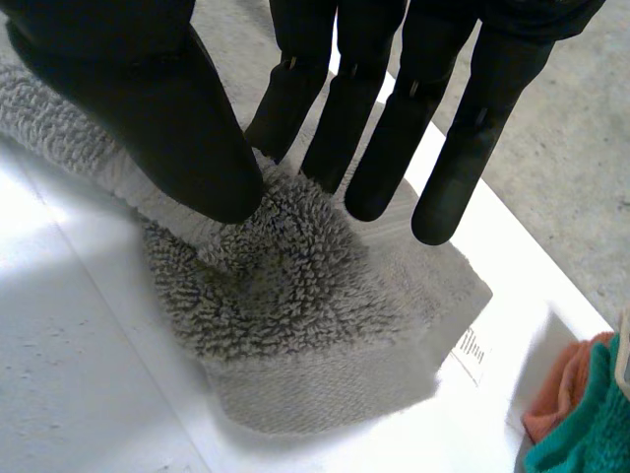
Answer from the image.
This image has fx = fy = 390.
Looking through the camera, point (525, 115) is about 0.512 metres away.
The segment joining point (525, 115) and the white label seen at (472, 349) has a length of 0.395 metres.
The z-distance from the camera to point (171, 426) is 0.120 metres.
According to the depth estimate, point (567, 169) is 0.504 metres from the camera.
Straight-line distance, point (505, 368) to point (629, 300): 0.374 metres.
